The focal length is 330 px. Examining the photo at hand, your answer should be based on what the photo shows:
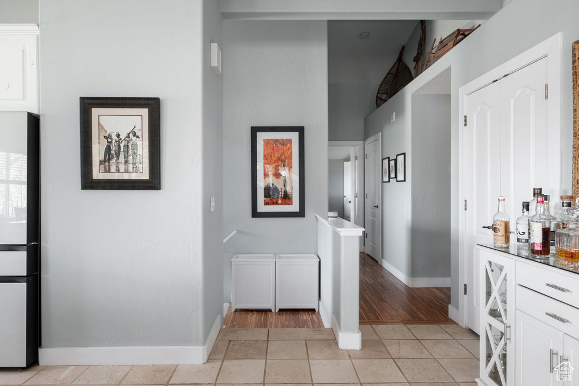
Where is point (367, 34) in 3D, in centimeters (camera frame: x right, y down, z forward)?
(123, -250, 527)

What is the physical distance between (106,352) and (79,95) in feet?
5.75

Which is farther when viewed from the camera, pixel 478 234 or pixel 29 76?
pixel 478 234

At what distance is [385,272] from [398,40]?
144 inches

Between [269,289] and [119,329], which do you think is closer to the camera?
[119,329]

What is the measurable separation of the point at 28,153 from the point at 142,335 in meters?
1.43

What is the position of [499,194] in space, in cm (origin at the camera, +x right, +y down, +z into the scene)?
(154, 1, 245)

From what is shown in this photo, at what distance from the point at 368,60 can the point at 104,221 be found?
199 inches

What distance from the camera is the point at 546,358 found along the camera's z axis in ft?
4.92

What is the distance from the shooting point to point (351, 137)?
20.2 feet

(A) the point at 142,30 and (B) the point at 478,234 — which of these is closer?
(A) the point at 142,30

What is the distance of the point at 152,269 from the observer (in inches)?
90.0

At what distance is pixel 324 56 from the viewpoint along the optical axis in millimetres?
3852

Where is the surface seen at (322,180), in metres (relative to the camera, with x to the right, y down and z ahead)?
(0.38, -0.14, 3.88)

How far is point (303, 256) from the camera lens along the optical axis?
12.4 ft

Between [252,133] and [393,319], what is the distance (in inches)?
96.3

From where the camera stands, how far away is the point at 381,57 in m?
5.75

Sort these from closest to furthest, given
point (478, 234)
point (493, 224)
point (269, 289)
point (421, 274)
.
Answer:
point (493, 224), point (478, 234), point (269, 289), point (421, 274)

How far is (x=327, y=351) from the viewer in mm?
2453

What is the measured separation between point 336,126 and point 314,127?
7.71 feet

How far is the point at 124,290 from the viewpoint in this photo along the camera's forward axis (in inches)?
89.7

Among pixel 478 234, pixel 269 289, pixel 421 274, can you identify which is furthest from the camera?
pixel 421 274

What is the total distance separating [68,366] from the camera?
2244mm
